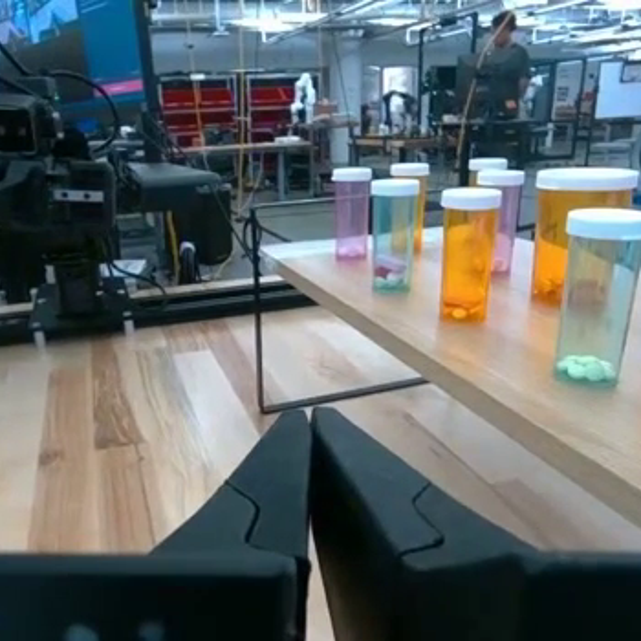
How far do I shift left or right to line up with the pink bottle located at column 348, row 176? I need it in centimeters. right 5.5
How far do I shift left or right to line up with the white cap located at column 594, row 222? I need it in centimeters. right 11.1
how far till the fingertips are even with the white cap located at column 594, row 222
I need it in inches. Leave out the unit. 4.5
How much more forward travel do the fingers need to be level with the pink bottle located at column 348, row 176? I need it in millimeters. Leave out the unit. 326
